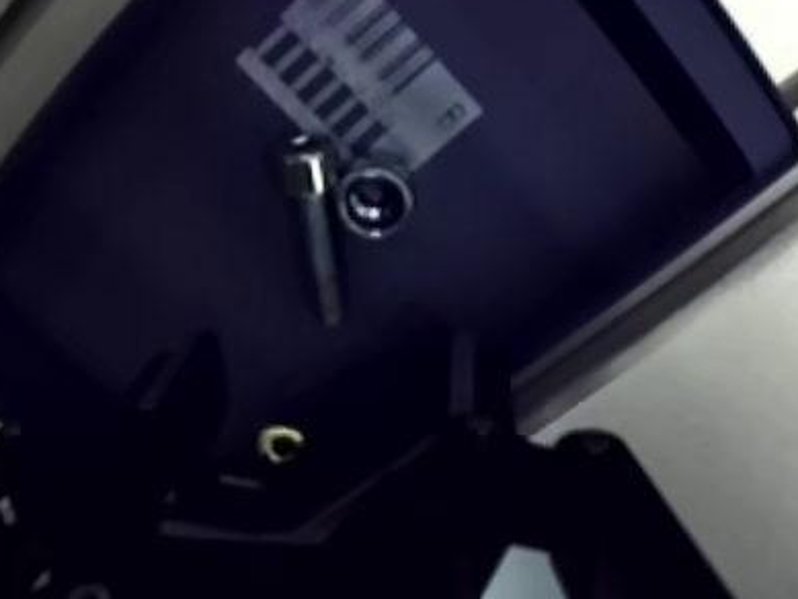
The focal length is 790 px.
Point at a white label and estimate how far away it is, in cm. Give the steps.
Position in the image: (343, 66)
Endpoints: (314, 130), (413, 31)
Span in pixels = √((413 − 314)² + (130 − 31)²) = 140 px
True span ≈ 3.4 cm
Distance from the camera = focal length × true span ÷ span in pixels = 790 × 3.4 ÷ 140 = 19.2 cm
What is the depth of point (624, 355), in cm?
21.8
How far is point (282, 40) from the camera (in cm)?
17.5
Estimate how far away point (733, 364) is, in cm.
22.0
